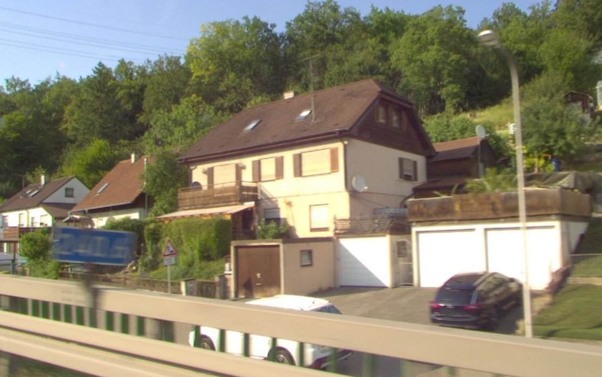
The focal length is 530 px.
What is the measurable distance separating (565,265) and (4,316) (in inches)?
756

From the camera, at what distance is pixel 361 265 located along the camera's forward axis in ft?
78.9

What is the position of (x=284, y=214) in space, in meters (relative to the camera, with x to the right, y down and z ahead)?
(-0.91, 1.34, 28.82)

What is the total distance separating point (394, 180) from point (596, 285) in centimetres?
1417

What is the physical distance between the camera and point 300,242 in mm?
22912

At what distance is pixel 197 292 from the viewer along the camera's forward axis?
24172 mm

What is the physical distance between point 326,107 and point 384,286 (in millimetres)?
11247

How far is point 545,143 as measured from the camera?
3264 cm

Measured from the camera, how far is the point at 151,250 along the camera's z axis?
2872cm

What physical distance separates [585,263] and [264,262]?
1264 centimetres

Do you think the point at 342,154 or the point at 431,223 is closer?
the point at 431,223

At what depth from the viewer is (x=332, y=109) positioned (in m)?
29.5

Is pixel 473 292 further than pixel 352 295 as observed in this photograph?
No

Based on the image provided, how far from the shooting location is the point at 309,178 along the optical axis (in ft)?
91.1

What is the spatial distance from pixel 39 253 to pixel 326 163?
58.7 feet

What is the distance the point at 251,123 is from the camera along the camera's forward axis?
112 feet

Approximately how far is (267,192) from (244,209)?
1.69 metres

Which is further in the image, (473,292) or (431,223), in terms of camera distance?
(431,223)

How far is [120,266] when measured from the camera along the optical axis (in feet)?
13.5

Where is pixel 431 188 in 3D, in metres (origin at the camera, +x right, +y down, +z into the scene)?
(7.72, 0.03, 30.85)

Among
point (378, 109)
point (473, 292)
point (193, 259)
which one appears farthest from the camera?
point (378, 109)

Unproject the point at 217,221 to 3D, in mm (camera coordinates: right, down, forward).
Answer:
(-4108, 1559, 26341)

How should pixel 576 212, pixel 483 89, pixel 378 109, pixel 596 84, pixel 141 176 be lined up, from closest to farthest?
pixel 576 212, pixel 378 109, pixel 141 176, pixel 596 84, pixel 483 89
